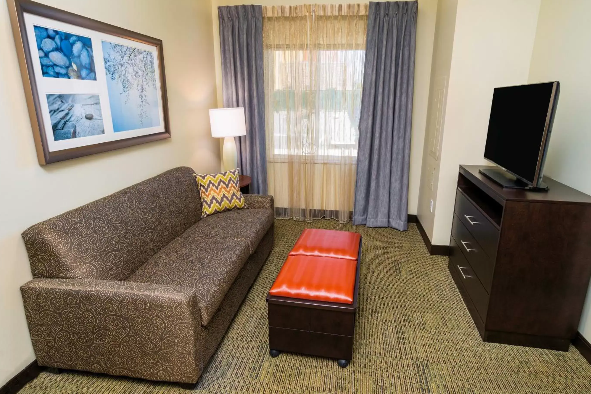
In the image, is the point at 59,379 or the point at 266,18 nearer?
the point at 59,379

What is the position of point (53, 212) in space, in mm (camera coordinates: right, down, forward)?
(-1339, 87, 1924)

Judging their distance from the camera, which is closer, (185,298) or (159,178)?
(185,298)

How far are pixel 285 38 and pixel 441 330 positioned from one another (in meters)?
3.13

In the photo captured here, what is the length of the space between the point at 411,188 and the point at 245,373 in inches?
110

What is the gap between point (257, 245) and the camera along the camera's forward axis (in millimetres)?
2707

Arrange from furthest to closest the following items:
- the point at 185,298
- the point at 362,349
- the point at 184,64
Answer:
the point at 184,64 → the point at 362,349 → the point at 185,298

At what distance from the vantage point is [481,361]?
6.34 feet

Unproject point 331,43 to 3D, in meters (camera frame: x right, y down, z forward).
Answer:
(0.38, -1.61, 3.55)

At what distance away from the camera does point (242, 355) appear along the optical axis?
2.01m

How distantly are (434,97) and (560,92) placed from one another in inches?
46.4

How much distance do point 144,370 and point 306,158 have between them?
8.87 feet

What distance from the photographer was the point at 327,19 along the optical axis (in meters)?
3.52

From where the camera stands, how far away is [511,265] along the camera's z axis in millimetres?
1941

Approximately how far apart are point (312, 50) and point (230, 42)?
898 millimetres

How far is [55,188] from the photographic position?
1931 millimetres

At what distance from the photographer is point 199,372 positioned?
1.75 meters

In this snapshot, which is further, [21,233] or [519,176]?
[519,176]

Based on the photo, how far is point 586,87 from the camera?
1.96 metres

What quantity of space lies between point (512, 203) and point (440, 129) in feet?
4.43

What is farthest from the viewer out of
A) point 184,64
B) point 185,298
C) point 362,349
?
point 184,64

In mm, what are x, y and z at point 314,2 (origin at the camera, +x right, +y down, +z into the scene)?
(208, -2045, 3556)

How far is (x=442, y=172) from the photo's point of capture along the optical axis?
9.83 ft
